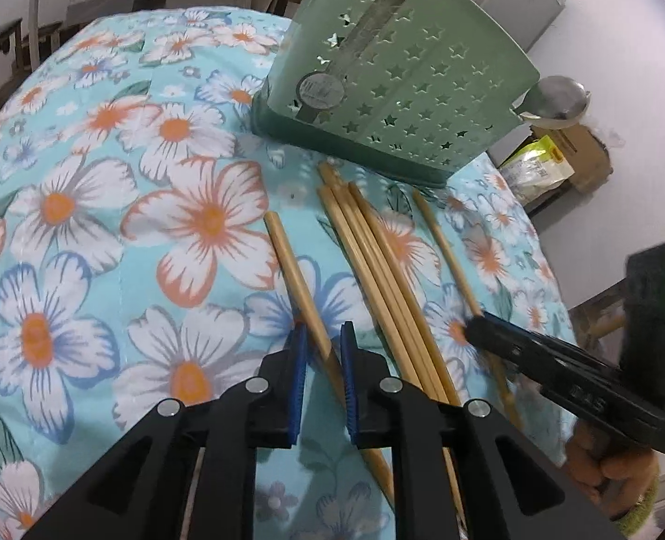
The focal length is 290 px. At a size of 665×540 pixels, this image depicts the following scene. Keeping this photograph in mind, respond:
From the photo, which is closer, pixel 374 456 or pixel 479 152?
pixel 374 456

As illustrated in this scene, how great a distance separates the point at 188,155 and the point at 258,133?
52 mm

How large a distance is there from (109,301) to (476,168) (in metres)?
0.342

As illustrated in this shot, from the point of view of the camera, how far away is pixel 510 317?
0.631 feet

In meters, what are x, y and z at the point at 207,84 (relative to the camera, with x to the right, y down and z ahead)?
(-0.086, -0.129, 0.156)

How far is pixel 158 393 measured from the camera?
0.082 meters

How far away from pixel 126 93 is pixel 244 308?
168 mm

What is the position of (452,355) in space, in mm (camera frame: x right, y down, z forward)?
(69, 49, 150)

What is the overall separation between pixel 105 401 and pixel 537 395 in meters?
0.268

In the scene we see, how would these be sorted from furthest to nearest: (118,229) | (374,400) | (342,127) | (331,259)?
(342,127)
(331,259)
(118,229)
(374,400)

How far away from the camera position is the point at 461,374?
146 mm

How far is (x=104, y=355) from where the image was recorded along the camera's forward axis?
0.077m

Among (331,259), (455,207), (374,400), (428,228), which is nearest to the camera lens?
(374,400)

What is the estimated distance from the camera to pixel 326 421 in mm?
105

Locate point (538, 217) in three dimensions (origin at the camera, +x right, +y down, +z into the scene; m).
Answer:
(1.378, -0.340, 1.542)

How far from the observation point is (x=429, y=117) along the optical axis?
15.8cm

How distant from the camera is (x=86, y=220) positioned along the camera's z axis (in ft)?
0.283

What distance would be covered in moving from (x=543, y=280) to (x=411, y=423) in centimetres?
28.1

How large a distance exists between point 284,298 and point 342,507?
0.312 feet

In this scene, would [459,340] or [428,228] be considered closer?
[459,340]

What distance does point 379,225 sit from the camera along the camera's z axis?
165 mm

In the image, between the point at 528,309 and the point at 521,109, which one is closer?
the point at 521,109

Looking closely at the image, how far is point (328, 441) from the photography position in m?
0.101
